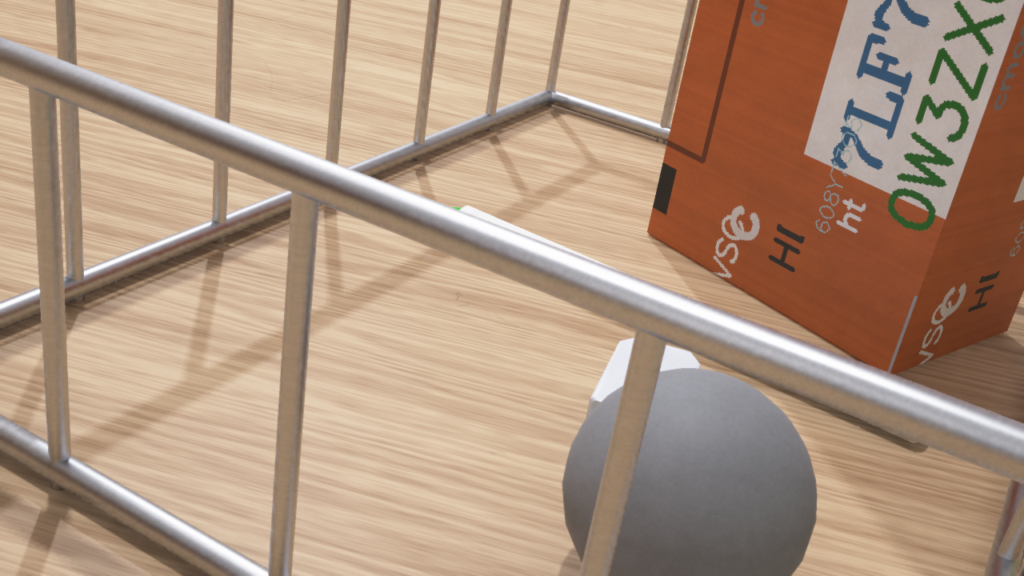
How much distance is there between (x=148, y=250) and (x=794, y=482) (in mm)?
169

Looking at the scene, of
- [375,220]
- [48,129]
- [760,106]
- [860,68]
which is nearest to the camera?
[375,220]

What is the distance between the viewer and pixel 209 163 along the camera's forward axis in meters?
0.337

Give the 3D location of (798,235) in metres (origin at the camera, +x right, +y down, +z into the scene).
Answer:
(0.077, -0.014, 0.294)

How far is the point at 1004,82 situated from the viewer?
0.247m

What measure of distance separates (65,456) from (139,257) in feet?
0.269

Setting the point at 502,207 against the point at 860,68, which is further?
the point at 502,207

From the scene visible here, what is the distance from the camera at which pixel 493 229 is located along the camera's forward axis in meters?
0.130

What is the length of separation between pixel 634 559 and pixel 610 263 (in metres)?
0.155

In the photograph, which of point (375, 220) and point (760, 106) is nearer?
point (375, 220)

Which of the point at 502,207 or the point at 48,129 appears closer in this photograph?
the point at 48,129

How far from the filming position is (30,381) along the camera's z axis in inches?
8.81

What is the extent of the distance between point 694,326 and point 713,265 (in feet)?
0.672

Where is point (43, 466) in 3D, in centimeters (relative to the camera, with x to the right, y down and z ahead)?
(-8.3, 3.2, 19.4)

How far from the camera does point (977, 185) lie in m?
0.261

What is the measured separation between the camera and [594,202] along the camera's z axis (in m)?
0.356

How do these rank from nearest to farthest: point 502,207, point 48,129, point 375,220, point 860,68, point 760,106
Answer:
1. point 375,220
2. point 48,129
3. point 860,68
4. point 760,106
5. point 502,207

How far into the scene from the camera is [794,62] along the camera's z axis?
11.22 inches

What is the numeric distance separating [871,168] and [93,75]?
189mm

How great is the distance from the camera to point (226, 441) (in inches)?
8.50

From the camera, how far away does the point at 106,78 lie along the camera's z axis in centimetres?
15.7

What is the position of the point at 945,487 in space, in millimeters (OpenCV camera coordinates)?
(95, 44, 239)

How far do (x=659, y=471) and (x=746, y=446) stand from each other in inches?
0.56
